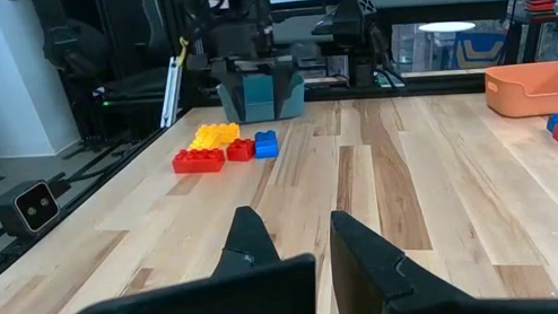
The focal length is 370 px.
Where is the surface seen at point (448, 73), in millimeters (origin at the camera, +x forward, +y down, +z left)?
(762, -177, -363)

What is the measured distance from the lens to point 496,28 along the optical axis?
3250 millimetres

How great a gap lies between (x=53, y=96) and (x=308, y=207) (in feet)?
10.760

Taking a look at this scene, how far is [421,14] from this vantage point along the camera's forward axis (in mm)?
994

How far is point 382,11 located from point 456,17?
0.666ft

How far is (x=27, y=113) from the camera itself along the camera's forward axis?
2.923 metres

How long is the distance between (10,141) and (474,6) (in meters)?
3.404

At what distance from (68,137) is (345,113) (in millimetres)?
3157

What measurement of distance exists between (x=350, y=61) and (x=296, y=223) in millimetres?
442

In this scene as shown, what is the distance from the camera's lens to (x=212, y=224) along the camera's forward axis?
39.5cm

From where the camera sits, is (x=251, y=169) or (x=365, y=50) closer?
(x=251, y=169)

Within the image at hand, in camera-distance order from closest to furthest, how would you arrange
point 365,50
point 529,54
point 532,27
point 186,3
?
point 186,3
point 365,50
point 532,27
point 529,54

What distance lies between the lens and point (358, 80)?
73.4cm

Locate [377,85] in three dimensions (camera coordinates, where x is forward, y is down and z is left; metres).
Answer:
(0.730, -0.144, -0.200)

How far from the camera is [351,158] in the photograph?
0.495 metres

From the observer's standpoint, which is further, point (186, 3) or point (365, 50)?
point (365, 50)

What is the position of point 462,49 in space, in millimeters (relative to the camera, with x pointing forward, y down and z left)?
(3347, -1012, -1725)

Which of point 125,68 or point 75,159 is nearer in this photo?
point 125,68

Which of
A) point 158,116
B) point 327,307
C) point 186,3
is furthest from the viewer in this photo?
point 158,116

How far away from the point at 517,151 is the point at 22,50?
3.304 metres

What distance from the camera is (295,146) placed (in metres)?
0.557

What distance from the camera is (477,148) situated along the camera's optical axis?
0.479 meters

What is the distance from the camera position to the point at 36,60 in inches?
114.48
